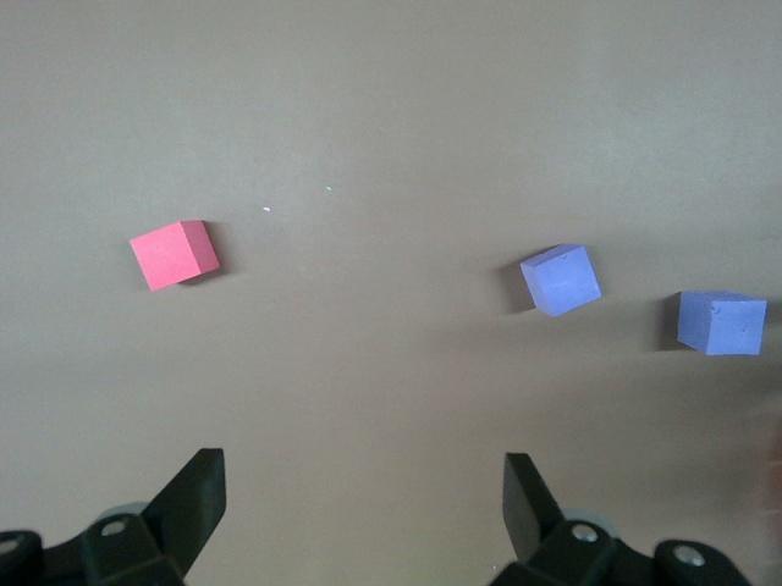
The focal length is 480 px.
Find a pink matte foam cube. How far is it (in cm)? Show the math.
Pixel: (175, 253)
Opposite edges: (140, 266), (209, 240)
Apparent span = √((209 - 140)² + (266 - 240)²) = 74 px
Actual span ≈ 7.8 cm
Distance from the camera = focal length × actual span / apparent span = 480 × 7.8 / 74 = 50.6 cm
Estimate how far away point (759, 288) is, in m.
0.58
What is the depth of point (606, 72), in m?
0.53
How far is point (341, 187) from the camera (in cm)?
55.2
